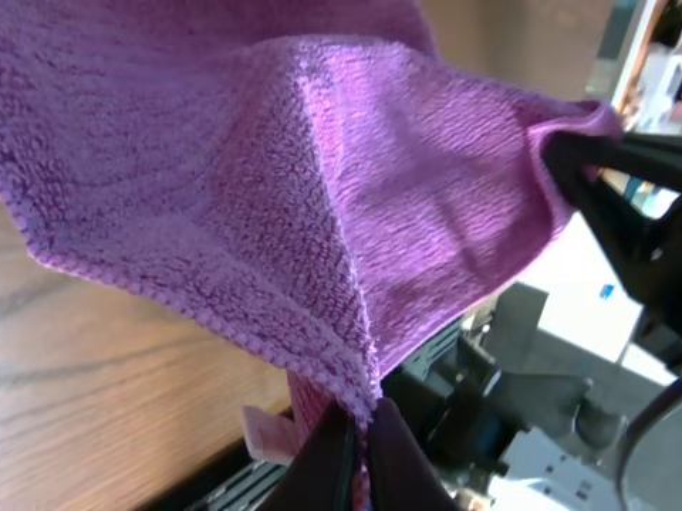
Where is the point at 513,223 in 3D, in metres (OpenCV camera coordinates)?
(0.081, -0.015, 0.213)

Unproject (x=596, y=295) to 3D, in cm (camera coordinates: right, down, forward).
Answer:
(172.5, 27.3, 304.5)

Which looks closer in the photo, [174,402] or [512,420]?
[174,402]

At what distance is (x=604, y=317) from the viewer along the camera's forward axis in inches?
119.51

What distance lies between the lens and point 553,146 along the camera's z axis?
201mm

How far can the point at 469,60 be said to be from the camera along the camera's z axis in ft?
1.473

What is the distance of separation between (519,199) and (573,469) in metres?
0.303

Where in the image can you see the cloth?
(327,185)

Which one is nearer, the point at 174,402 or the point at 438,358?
the point at 174,402

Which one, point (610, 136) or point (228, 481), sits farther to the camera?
point (228, 481)

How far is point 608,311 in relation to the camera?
3.011 meters

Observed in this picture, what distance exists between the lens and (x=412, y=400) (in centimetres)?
47.9

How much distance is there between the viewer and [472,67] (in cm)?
45.7

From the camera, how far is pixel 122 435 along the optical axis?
28.6 cm

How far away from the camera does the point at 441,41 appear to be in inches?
15.65

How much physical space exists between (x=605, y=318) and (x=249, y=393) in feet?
10.710

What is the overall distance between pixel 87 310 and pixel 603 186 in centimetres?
25.6

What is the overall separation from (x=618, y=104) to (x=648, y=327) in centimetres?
109.0
